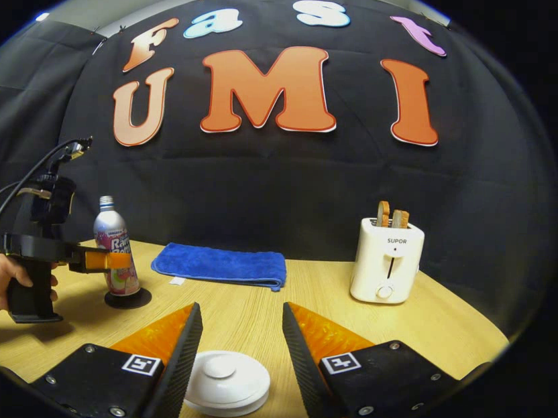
What is the distance between the camera and the spot at pixel (287, 154)?
Answer: about 0.537m
How much greater is the camera distance to the blue towel at (220, 265) than to the white toaster at (386, 262)?
Answer: about 0.159m
Looking at this photo, what's the depth of the spot at pixel (113, 141)?
Answer: about 0.577m
From where the camera sits, does the wooden desk at (243, 315) lie nearer than the spot at pixel (176, 261)?
Answer: yes
